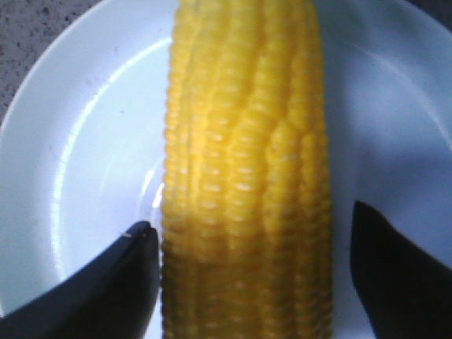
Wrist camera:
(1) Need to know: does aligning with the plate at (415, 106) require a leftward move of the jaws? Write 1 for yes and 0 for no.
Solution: 0
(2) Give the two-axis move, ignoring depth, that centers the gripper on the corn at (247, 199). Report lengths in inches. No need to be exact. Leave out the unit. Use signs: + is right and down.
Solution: [0, -1]
